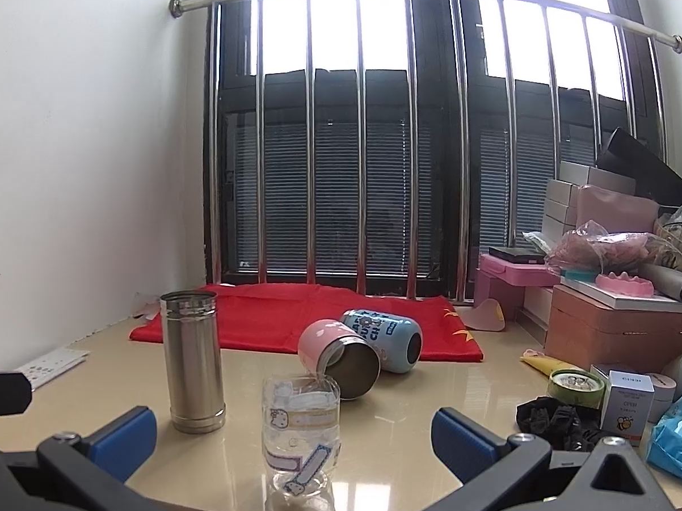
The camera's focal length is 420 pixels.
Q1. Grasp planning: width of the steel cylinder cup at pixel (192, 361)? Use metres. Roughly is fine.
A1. 0.06 m.

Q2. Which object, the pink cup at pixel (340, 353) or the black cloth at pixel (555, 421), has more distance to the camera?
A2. The pink cup.

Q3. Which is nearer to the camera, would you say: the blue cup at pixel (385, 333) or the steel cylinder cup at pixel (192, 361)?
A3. The steel cylinder cup.

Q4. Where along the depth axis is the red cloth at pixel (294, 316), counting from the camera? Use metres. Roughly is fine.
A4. 0.83 m.

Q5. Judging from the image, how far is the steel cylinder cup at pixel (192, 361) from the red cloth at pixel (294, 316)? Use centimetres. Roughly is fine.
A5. 42 cm.

